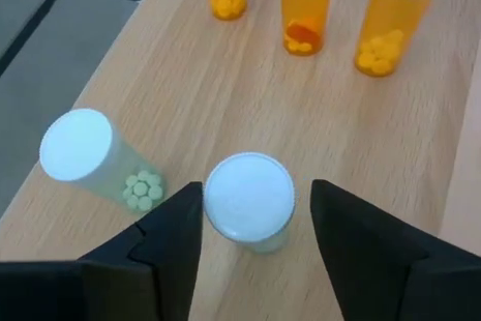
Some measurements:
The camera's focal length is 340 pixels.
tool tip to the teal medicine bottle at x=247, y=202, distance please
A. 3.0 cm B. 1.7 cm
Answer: B
